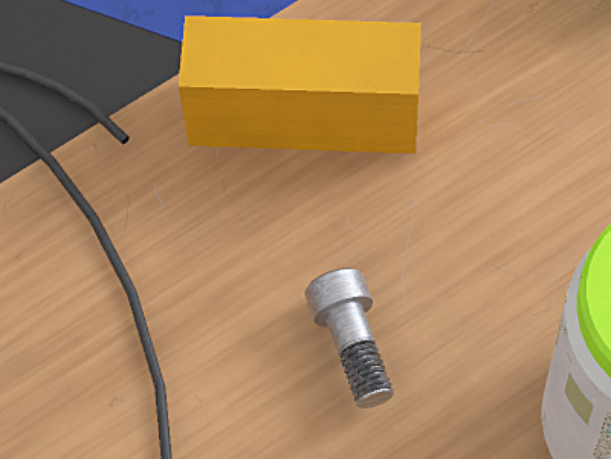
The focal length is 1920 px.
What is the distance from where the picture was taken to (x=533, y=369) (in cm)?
76.7

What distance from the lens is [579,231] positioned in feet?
2.60

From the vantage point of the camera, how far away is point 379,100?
77.0 cm

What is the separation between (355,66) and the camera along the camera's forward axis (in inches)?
30.31

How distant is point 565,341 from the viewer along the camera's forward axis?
0.66 meters

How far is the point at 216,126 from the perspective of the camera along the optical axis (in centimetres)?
79.7

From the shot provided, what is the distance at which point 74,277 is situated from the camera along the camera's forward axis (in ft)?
2.59
